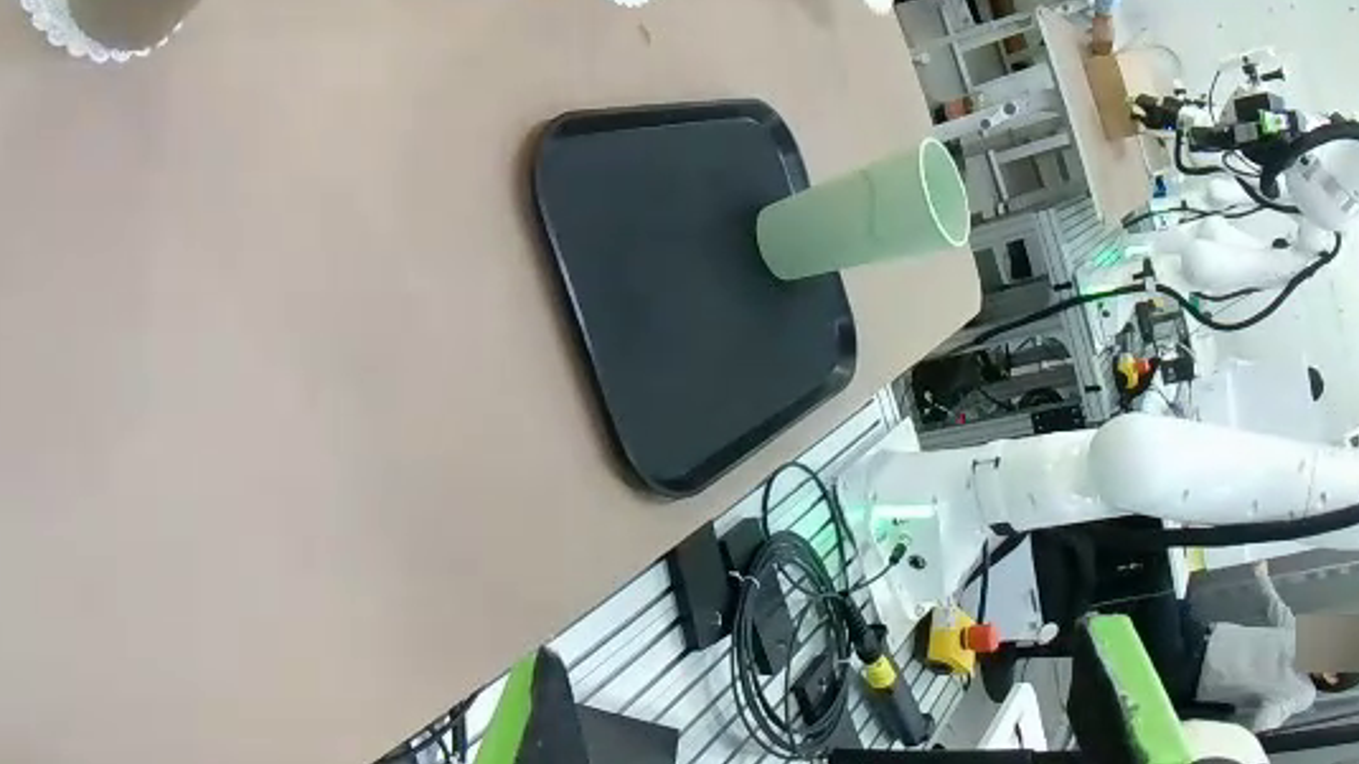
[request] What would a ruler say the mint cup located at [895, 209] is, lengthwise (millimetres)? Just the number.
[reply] 172
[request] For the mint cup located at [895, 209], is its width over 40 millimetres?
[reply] yes
